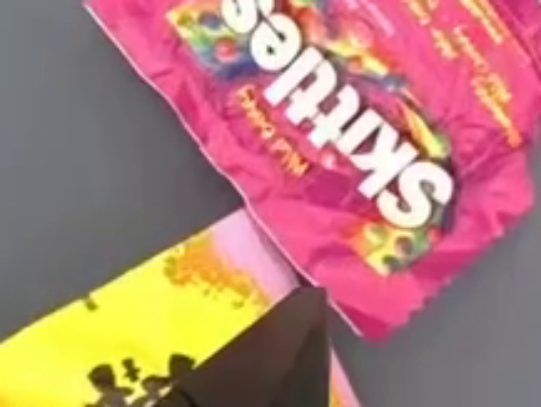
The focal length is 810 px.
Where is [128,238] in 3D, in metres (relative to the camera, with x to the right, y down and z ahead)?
(-0.027, 0.007, 0.165)

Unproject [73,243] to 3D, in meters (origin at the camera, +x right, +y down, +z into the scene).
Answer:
(-0.038, 0.008, 0.165)

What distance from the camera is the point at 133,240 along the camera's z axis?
16.5 centimetres

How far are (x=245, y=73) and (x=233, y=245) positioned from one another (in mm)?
33

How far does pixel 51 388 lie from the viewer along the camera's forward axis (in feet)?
0.512

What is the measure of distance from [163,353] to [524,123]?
0.082 metres

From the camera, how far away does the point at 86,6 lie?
16.2 cm

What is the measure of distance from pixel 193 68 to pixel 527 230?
75 mm

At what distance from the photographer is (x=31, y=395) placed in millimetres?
156

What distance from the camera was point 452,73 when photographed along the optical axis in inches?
6.08

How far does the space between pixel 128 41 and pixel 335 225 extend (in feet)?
0.171

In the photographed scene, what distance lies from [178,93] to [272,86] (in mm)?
18

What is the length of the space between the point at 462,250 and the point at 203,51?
0.063m

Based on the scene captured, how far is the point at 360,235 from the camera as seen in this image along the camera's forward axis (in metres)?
0.155

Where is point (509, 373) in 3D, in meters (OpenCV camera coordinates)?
(0.050, 0.035, 0.164)

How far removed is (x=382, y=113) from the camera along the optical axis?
0.155 meters

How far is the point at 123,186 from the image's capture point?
0.539 feet

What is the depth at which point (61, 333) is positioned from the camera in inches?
6.12
